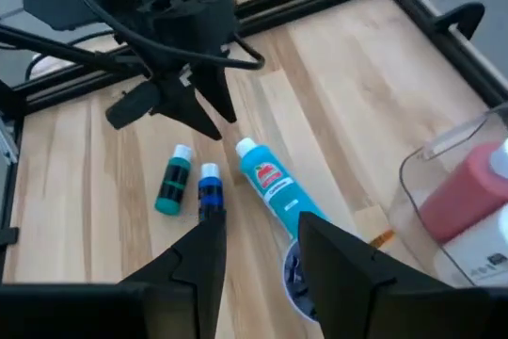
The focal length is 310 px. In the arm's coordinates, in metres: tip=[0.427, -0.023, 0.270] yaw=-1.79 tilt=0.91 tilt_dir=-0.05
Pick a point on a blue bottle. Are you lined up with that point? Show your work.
Blue bottle: pixel (287, 201)
Going straight down, the gripper lands at: (294, 308)
Offset right in the image ≈ 0.003 m
Offset up in the image ≈ 0.110 m
Image right, in the arm's axes = (cos(yaw), sin(yaw)) = (cos(-1.79), sin(-1.79)) = (-0.217, -0.976)
Image up, in the arm's axes = (-sin(yaw), cos(yaw)) = (0.976, -0.217)
Move = offset right × image right + offset up × image up = 0.003 × (-0.217, -0.976) + 0.110 × (0.976, -0.217) = (0.107, -0.027) m
New position = tip + move = (0.427, -0.023) + (0.107, -0.027) = (0.534, -0.050) m
Length of the move = √(0.107² + (-0.027)²) = 0.110 m
Lined up (within 0.02 m)? 0.110 ≥ 0.02, so no
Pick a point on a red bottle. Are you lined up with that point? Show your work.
Red bottle: pixel (490, 180)
Going straight down, the gripper lands at: (294, 308)
Offset right in the image ≈ 0.158 m
Offset up in the image ≈ 0.071 m
Image right, in the arm's axes = (cos(yaw), sin(yaw)) = (cos(-1.79), sin(-1.79)) = (-0.217, -0.976)
Image up, in the arm's axes = (-sin(yaw), cos(yaw)) = (0.976, -0.217)
Move = offset right × image right + offset up × image up = 0.158 × (-0.217, -0.976) + 0.071 × (0.976, -0.217) = (0.035, -0.170) m
New position = tip + move = (0.427, -0.023) + (0.035, -0.170) = (0.462, -0.193) m
Length of the move = √(0.035² + (-0.170)²) = 0.174 m
Lined up (within 0.02 m)? 0.174 ≥ 0.02, so no
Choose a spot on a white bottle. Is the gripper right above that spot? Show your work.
White bottle: pixel (492, 250)
Going straight down, the gripper lands at: (294, 308)
Offset right in the image ≈ 0.155 m
Offset up in the image ≈ 0.026 m
Image right, in the arm's axes = (cos(yaw), sin(yaw)) = (cos(-1.79), sin(-1.79)) = (-0.217, -0.976)
Image up, in the arm's axes = (-sin(yaw), cos(yaw)) = (0.976, -0.217)
Move = offset right × image right + offset up × image up = 0.155 × (-0.217, -0.976) + 0.026 × (0.976, -0.217) = (-0.008, -0.157) m
New position = tip + move = (0.427, -0.023) + (-0.008, -0.157) = (0.419, -0.180) m
Length of the move = √((-0.008)² + (-0.157)²) = 0.157 m
Lined up (within 0.02 m)? 0.157 ≥ 0.02, so no
